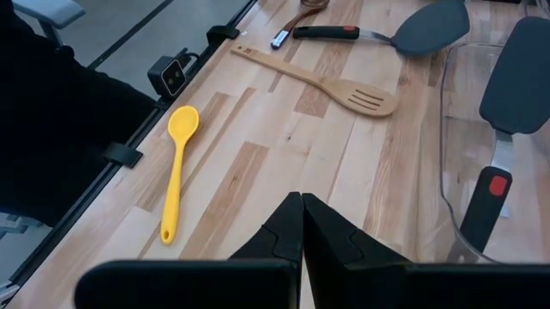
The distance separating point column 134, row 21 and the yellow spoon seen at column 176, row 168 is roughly 232.7 cm.
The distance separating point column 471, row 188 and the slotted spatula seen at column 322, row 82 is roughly 24.5 cm.
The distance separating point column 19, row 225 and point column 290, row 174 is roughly 90.9 cm.
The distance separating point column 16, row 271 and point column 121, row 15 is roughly 250.3 cm.
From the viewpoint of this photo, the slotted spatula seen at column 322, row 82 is 43.8 cm away.
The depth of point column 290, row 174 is 35.6 cm.
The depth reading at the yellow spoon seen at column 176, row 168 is 35.6 cm.
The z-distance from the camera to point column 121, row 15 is 225.2 cm.
